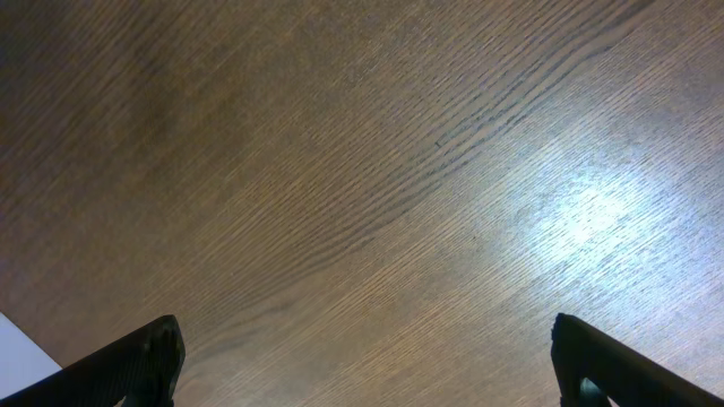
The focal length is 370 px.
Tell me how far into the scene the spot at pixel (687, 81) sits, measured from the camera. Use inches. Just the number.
9.0
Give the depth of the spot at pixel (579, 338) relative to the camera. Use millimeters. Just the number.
80
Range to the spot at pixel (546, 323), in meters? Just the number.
0.275
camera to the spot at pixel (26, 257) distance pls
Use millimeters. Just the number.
259
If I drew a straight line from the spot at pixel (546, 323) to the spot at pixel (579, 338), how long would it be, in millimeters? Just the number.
225
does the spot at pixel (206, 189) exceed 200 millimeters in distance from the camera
Yes
